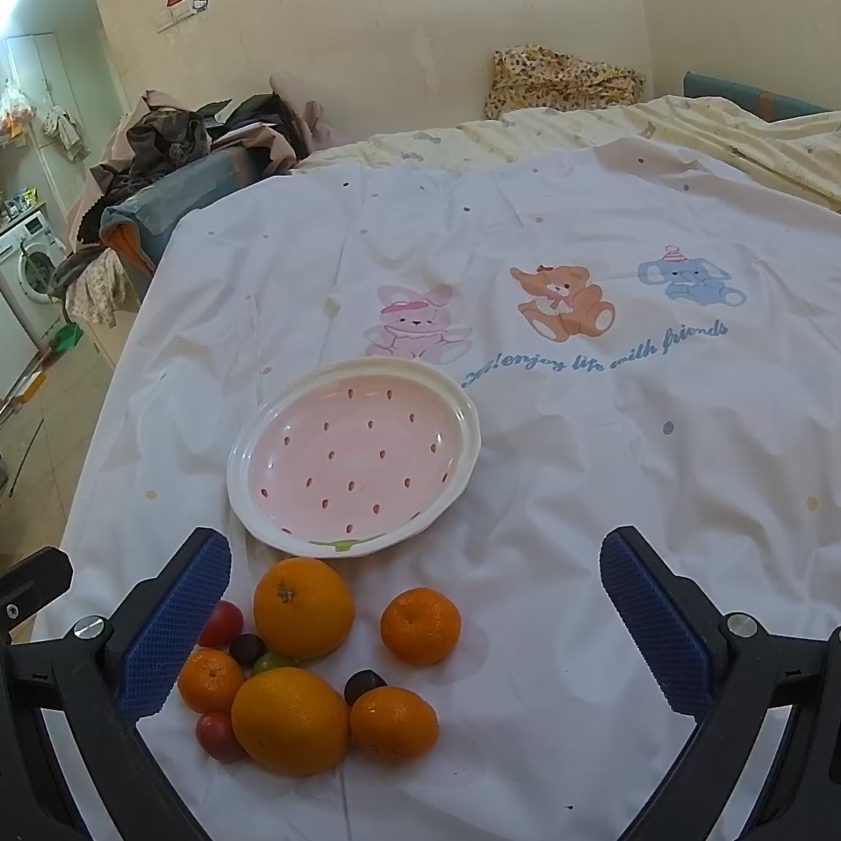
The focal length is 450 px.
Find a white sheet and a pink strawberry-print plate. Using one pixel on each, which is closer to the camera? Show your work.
White sheet: at (756, 473), depth: about 24.5 cm
Pink strawberry-print plate: at (358, 457), depth: about 36.3 cm
Depths: 24.5 < 36.3
Closer: white sheet
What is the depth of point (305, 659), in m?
0.24
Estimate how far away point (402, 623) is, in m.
0.23
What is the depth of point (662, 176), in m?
0.65
